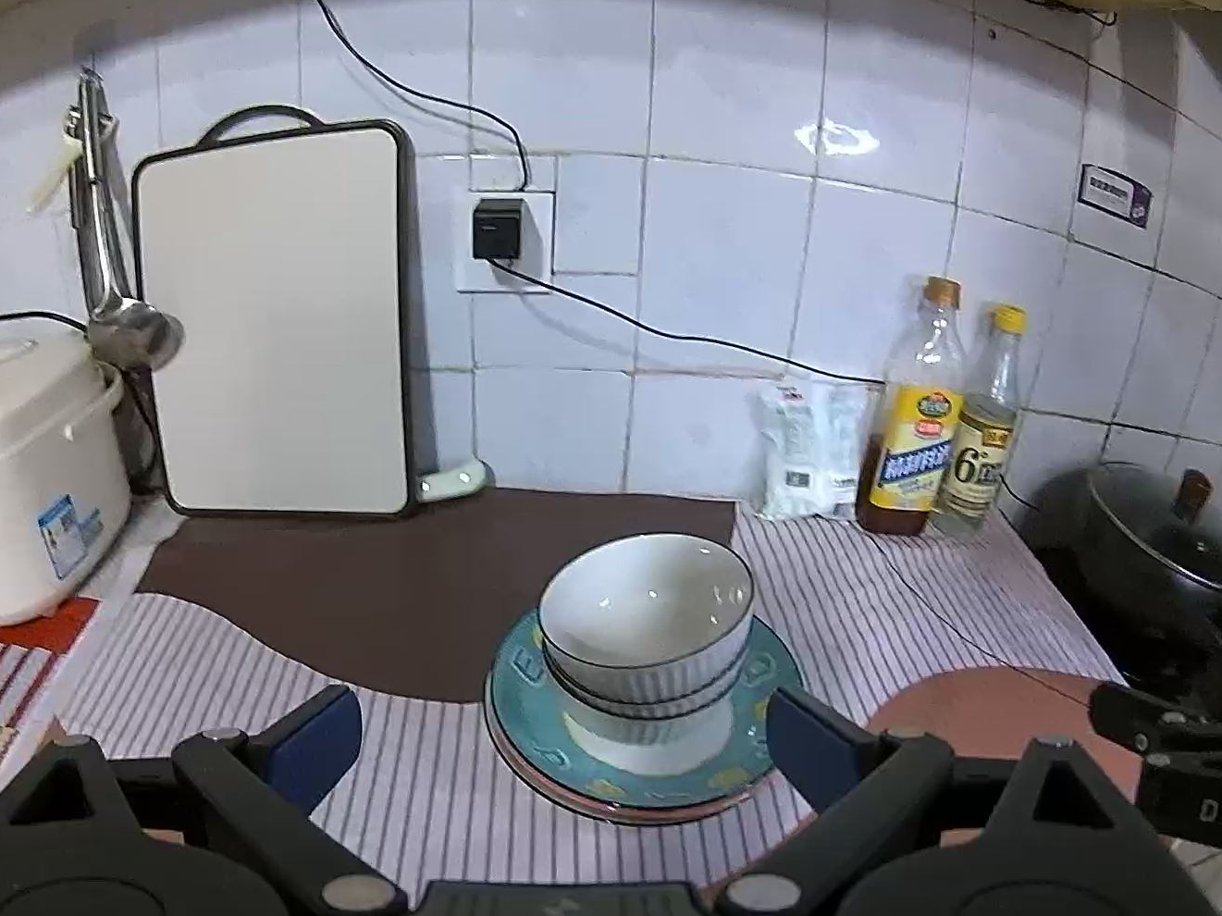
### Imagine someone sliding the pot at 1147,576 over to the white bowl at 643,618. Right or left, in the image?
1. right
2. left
2.

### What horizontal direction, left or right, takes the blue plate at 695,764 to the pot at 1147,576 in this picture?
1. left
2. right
2.

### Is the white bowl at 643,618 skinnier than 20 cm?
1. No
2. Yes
2.

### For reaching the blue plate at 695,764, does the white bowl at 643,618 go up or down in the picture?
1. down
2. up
1.

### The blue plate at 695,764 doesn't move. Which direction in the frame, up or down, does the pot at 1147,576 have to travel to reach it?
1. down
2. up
1.

